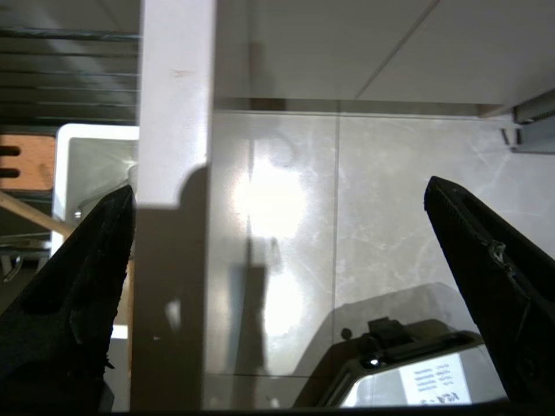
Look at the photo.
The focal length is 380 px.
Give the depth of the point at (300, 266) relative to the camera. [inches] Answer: 34.7
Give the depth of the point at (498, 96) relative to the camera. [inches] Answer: 29.8
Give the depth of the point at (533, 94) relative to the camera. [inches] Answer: 29.7
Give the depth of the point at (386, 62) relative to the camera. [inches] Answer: 23.8
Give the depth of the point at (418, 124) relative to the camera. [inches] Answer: 35.1
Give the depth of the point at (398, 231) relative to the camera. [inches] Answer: 35.2
